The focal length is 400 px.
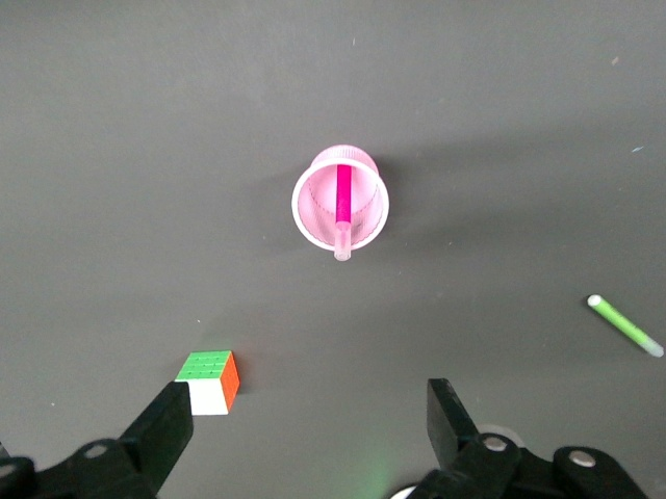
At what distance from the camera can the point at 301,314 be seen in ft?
1.743

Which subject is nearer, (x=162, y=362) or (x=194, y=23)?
(x=194, y=23)

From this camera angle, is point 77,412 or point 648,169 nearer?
point 648,169

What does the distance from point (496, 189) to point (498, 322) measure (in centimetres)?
17.8

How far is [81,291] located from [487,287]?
530mm

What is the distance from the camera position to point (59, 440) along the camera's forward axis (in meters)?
0.645

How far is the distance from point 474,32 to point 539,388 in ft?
1.521

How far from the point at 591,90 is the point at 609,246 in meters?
0.183

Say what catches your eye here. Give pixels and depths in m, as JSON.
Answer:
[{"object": "pink cup", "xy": [321, 198], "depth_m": 0.462}]

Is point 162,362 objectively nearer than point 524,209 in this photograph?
No

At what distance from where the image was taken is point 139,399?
60.3 cm

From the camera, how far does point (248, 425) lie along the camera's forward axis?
2.015 ft

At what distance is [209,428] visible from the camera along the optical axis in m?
0.621

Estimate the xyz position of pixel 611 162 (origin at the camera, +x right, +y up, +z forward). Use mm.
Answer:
(302, 100, 438)

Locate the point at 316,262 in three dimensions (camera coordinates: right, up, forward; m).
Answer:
(-0.024, -0.011, 0.502)

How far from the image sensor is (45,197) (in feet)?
1.587

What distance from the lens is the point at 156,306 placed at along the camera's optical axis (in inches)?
21.15

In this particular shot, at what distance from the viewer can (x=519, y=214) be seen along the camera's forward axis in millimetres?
466
